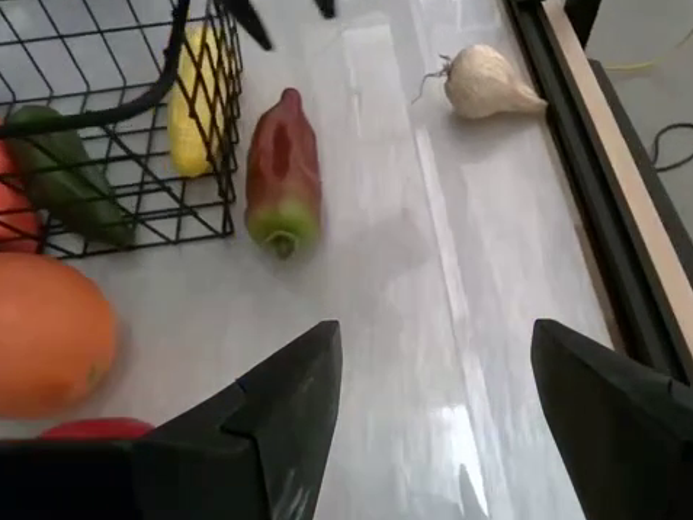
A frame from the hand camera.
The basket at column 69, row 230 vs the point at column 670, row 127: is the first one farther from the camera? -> nope
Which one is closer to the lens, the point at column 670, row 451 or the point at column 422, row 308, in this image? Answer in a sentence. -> It looks like the point at column 670, row 451 is nearer.
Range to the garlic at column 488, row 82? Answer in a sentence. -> I'd estimate 11.4 inches.
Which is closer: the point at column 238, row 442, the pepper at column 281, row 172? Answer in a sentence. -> I'd say the point at column 238, row 442.
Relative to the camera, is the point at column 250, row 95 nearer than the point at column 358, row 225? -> nope
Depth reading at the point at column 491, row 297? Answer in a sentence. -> The camera is 10.0 inches from the point at column 491, row 297.
